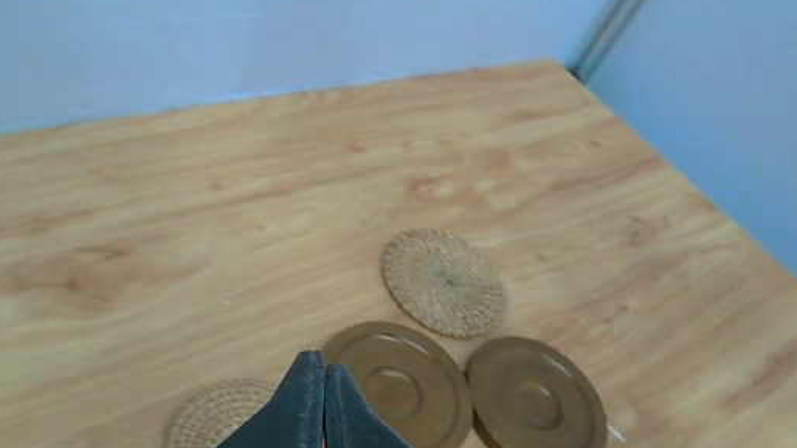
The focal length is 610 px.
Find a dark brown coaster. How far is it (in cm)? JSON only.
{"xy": [538, 410], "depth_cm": 43.3}
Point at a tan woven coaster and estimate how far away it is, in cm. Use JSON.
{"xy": [442, 281], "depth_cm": 48.3}
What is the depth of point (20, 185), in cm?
42.9
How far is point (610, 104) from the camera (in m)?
0.820
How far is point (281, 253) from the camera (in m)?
0.460
